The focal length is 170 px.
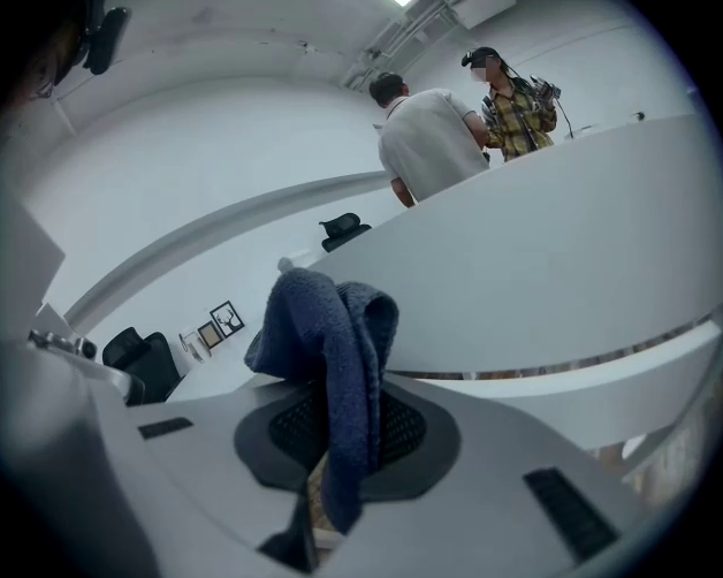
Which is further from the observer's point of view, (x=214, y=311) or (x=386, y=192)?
(x=386, y=192)

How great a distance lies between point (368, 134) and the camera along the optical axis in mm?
1707

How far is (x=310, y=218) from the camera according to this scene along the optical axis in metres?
1.340

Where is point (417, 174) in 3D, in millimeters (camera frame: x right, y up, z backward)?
(240, 490, -652)

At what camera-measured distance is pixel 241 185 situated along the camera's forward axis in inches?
36.41

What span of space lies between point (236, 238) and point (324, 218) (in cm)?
71.5

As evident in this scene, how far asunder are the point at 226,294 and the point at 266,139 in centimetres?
123.2

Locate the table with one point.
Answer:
[548,248]

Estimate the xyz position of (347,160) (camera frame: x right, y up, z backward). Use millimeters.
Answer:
(-134, 1235, -1453)

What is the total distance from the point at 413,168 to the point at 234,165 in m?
1.188

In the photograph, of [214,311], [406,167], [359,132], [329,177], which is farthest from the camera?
[359,132]

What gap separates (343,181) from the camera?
59.89 inches

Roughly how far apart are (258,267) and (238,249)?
0.185 metres

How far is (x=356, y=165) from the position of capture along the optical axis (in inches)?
59.51

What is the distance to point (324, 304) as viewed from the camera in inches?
2.22

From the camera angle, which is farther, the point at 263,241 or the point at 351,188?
the point at 351,188

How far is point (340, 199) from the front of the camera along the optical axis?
1.529 meters

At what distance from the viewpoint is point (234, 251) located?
3.270 ft
